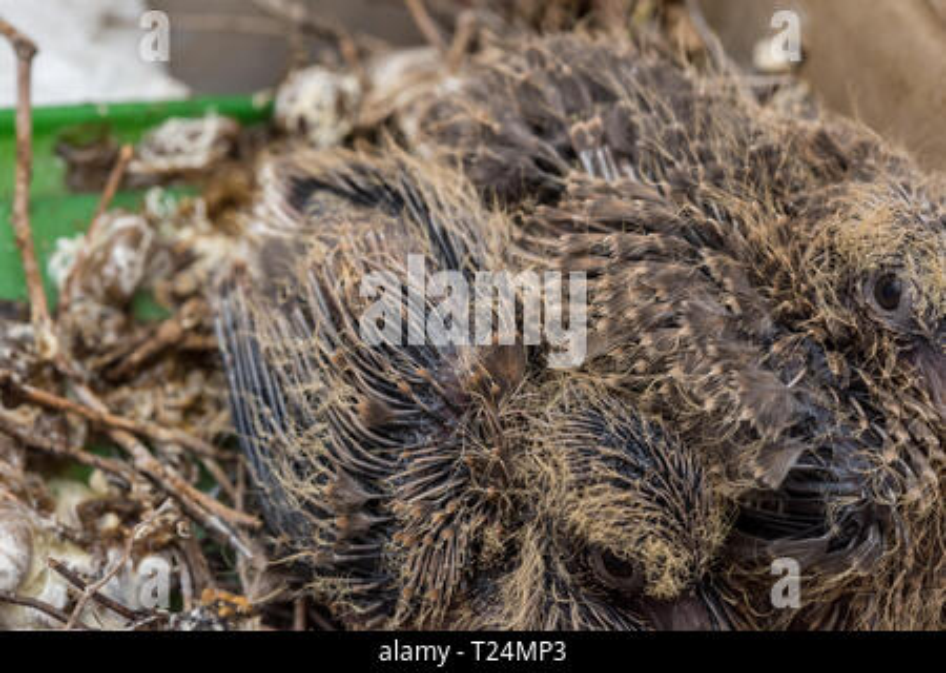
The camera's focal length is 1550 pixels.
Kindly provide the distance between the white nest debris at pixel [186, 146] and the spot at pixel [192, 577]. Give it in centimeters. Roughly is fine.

10 cm

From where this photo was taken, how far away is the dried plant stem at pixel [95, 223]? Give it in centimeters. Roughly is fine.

30 cm

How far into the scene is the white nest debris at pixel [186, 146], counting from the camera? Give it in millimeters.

327 mm

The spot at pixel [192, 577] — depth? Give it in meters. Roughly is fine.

0.26 m

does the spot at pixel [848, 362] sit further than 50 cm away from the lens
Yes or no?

no

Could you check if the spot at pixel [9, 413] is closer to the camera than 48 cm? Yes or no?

yes

